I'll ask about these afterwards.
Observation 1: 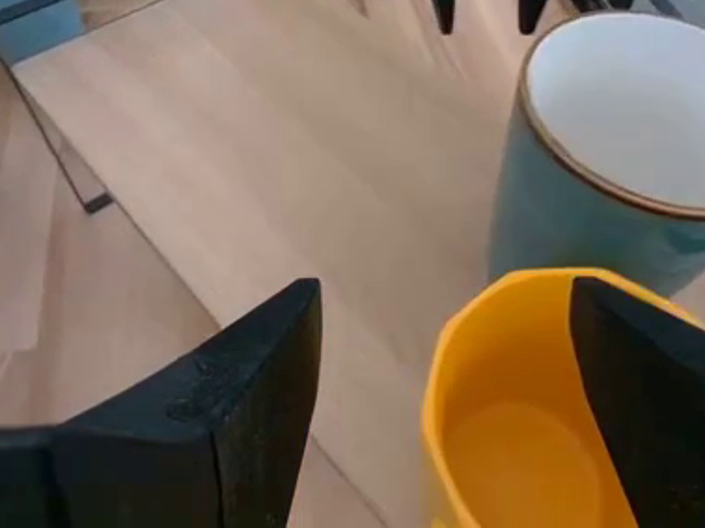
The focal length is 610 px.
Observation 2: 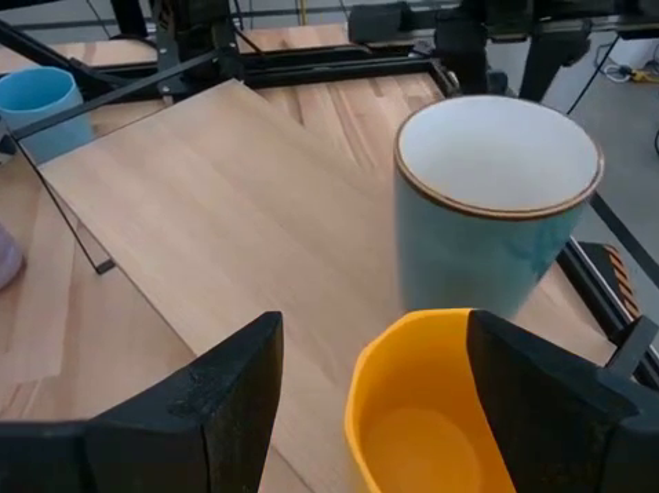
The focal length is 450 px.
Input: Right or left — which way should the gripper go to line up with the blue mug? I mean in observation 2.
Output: right
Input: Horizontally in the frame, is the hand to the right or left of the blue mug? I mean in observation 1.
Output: left
